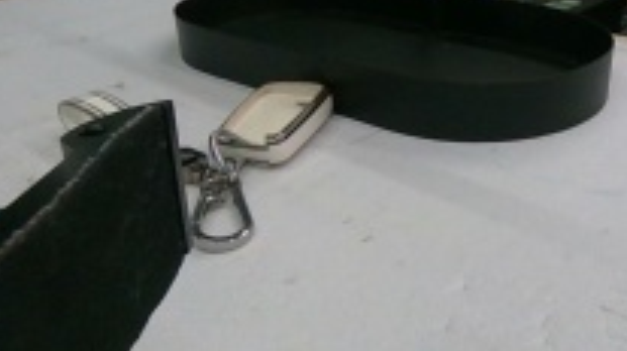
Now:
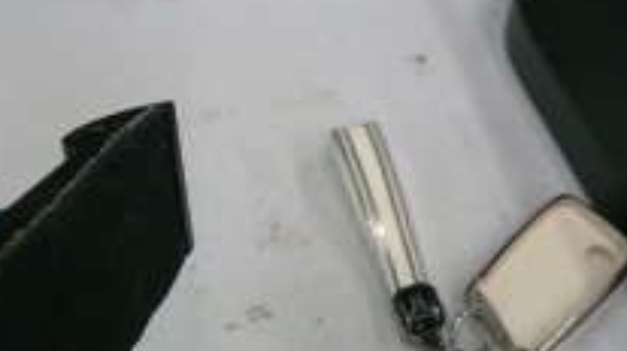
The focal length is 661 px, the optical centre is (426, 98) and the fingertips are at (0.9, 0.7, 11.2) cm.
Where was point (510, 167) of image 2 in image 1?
[222, 105]
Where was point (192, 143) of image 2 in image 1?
out of view
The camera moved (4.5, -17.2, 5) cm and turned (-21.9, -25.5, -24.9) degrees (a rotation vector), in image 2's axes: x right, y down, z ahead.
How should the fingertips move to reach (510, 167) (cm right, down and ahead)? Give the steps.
Match in image 1: (222, 105)
Lens distortion: small
Corrected for the turn = (222, 105) rotated by (21.9, 25.5, 24.9) degrees = (588, -180)
Disparity in y = -180 - 167 = -347 px
Pixels from centre = -180 - 98 = -278 px
Depth = (focal length × move down - pixels from centre × move ahead) / disparity = (661 × (-17.2) - (-278) × 5) / (-347) = (-11369.2 - (-1390)) / (-347) = -9979.2 / (-347) = 28.8 cm
Right of the camera = (x - centre x) × depth / focal length = (510 - 426) × 28.8 / 661 = 3.7 cm
Down from the camera = (y - centre y) × depth / focal length = (167 - 98) × 28.8 / 661 = 3.0 cm
From the fingertips = (right, down, depth) - fingertips = (3.7, 3.0, 28.8) - (0.9, 0.7, 11.2) = (2.8, 2.3, 17.6) cm
Between the fingers? no
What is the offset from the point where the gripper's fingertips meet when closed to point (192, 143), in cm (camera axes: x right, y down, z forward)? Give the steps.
Match in image 1: out of view, so can't triangulate
Estimated depth ≈ 27.6 cm
Right of the camera = (x - centre x) × depth / focal length = (192 - 426) × 27.6 / 661 = -9.8 cm
Down from the camera = (y - centre y) × depth / focal length = (143 - 98) × 27.6 / 661 = 1.9 cm
From the fingertips = (right, down, depth) - fingertips = (-9.8, 1.9, 27.6) - (0.9, 0.7, 11.2) = (-10.7, 1.2, 16.4) cm
Between the fingers? no
